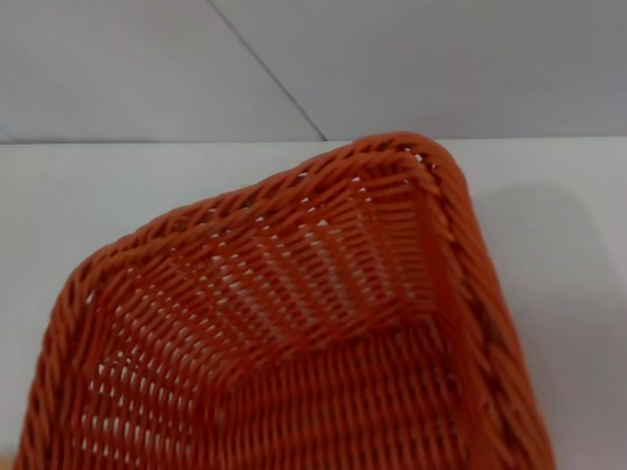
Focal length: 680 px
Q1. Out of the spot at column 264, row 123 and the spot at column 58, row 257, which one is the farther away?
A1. the spot at column 58, row 257

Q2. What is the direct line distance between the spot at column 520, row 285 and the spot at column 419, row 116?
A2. 0.108 metres

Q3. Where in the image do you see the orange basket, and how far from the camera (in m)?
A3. column 303, row 362, 0.326 metres

